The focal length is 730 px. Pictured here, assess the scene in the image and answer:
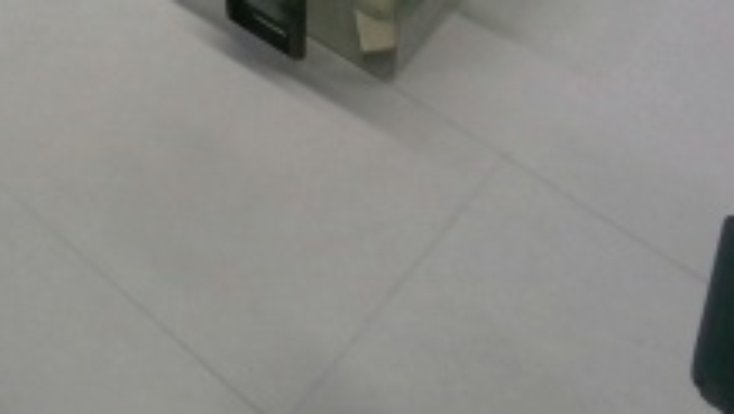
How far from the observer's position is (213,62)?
0.21 meters

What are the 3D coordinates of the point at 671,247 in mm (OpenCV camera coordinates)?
(75, 10, 194)

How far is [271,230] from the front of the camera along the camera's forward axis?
19.3 cm

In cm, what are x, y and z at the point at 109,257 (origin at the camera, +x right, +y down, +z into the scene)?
(-6.9, 1.4, 18.8)

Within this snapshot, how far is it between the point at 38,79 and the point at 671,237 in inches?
7.15

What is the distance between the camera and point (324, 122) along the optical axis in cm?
20.6

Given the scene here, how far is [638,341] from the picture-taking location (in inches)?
7.25

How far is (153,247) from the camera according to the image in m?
0.19

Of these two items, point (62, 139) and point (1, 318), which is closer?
point (1, 318)

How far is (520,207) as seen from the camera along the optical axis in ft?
0.65

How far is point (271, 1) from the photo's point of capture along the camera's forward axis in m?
0.19

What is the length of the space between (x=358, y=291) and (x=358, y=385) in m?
0.02

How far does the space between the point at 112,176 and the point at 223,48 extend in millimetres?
51

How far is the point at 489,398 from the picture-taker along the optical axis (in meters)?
0.18

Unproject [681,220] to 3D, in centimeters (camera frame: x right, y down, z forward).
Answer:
(7.8, 0.3, 19.7)

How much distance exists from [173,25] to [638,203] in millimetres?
141

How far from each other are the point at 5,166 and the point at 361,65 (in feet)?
0.35

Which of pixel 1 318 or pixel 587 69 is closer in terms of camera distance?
pixel 1 318

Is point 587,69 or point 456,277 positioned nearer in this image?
point 456,277

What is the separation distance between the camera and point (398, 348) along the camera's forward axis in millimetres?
181
